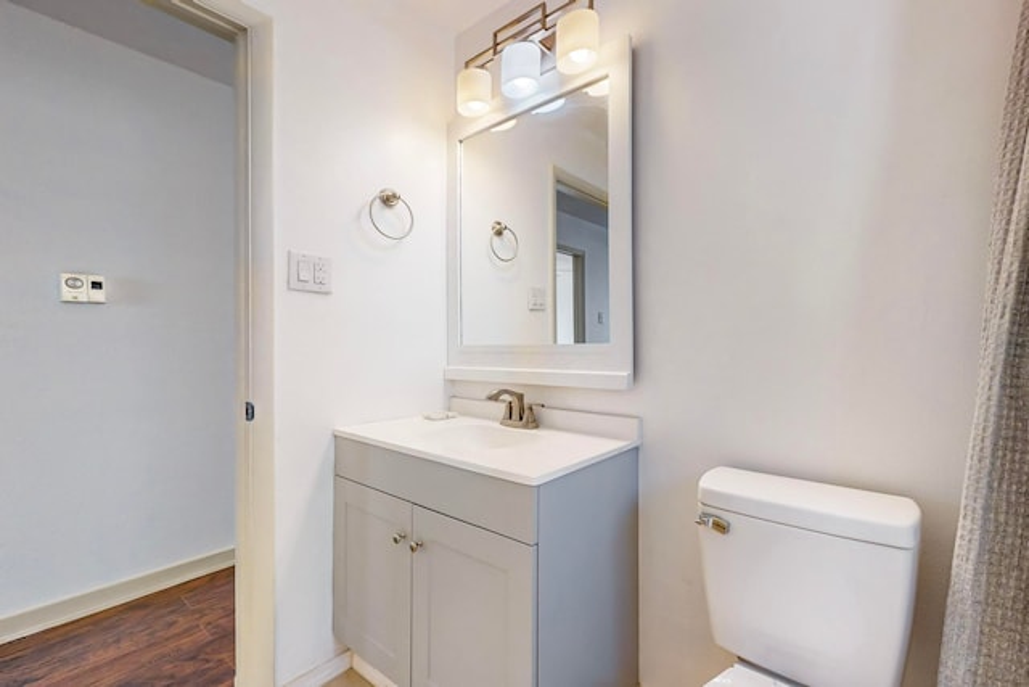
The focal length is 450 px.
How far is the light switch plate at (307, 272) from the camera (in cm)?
139.1
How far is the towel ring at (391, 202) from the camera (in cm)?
159.9
